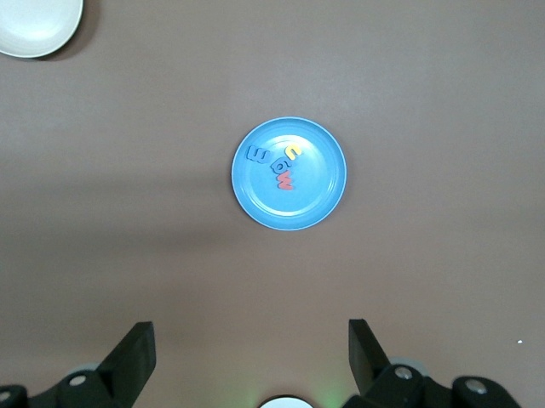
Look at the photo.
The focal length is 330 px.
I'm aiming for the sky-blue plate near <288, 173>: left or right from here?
Pretty sure it's right.
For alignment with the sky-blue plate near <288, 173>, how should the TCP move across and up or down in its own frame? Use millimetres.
You'd move 39 mm to the right and 66 mm up.
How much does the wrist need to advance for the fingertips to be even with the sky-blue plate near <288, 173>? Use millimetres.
Looks like 432 mm.
